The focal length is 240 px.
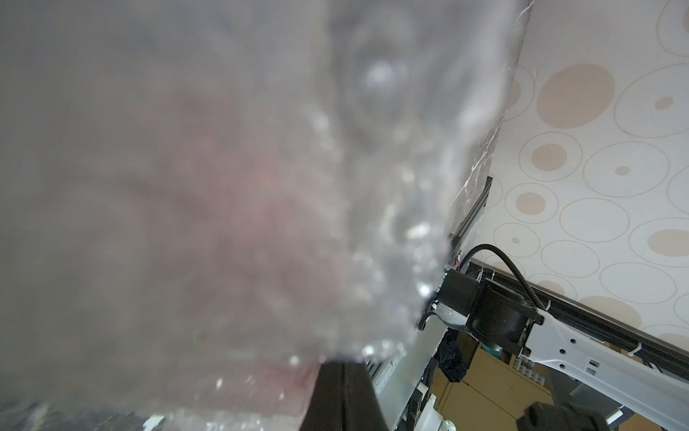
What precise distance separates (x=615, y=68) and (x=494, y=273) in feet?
1.683

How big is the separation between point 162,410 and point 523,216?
2.426 feet

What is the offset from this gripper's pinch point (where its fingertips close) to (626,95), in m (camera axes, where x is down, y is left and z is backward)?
(-0.239, -0.479, -0.309)

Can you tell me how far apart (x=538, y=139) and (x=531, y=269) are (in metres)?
0.346

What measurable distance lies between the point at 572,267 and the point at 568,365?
400 millimetres

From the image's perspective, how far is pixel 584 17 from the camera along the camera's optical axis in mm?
387

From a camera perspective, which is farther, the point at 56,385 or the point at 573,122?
the point at 573,122

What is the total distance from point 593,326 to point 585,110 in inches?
19.88

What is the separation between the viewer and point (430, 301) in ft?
1.456

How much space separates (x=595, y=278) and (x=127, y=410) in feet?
2.774

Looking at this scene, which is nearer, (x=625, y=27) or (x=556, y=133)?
(x=625, y=27)

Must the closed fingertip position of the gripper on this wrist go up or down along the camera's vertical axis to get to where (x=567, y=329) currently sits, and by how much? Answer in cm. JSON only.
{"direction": "down", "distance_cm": 9.2}

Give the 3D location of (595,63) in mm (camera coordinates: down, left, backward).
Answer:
(-240, -430, -405)

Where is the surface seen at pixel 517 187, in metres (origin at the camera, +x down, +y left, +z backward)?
(-0.063, -0.425, -0.580)

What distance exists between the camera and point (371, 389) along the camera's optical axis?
69 millimetres

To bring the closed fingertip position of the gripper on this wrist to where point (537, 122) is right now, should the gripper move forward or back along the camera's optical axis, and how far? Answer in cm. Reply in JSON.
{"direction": "forward", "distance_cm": 39.9}

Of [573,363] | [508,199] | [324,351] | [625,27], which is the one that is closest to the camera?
[324,351]

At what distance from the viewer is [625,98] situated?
405mm

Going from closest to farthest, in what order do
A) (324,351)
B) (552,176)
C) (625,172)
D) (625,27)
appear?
1. (324,351)
2. (625,27)
3. (625,172)
4. (552,176)

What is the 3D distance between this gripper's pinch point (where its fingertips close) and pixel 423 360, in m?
0.689

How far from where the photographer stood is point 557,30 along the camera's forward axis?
412 millimetres

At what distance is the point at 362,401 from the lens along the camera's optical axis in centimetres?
6.5

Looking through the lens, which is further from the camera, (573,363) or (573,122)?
(573,122)

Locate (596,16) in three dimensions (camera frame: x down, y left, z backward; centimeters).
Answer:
(-29.4, -40.4, -38.0)

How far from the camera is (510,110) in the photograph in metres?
0.512

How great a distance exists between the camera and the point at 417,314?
1.359 ft

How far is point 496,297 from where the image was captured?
0.364 meters
